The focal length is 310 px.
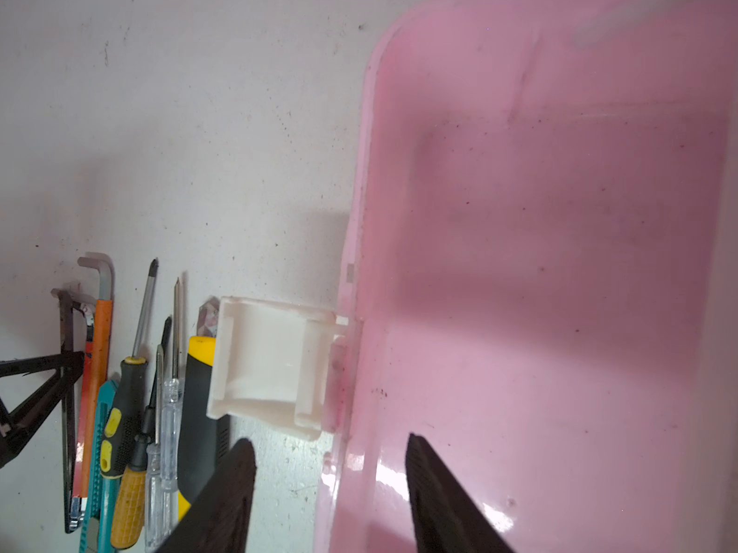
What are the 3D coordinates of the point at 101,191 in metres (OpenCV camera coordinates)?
(-0.241, -0.071, 0.250)

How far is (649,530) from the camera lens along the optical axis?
0.154 meters

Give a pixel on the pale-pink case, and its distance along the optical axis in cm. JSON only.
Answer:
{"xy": [549, 240], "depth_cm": 16.5}

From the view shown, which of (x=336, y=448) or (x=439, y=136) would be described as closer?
(x=336, y=448)

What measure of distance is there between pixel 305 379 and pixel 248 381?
0.027 meters

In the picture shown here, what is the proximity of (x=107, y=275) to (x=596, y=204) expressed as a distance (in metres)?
0.343

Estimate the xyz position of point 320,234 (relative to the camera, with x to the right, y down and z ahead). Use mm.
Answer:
(-33, -25, 197)

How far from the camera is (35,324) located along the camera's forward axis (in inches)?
10.58

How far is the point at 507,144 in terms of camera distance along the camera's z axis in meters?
0.170

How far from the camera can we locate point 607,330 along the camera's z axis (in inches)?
6.26

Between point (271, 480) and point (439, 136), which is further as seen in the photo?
point (271, 480)

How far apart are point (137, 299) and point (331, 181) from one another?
0.188 m

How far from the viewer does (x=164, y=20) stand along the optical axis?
237mm

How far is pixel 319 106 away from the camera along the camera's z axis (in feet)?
0.657

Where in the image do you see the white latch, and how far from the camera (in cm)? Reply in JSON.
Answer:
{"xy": [267, 366], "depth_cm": 13.0}

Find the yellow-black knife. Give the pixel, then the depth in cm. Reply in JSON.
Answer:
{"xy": [197, 409], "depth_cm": 20.1}

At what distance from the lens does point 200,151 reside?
22.3cm

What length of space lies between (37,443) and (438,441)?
14.91 inches

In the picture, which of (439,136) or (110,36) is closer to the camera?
(439,136)

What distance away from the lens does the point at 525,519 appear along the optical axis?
0.538 feet
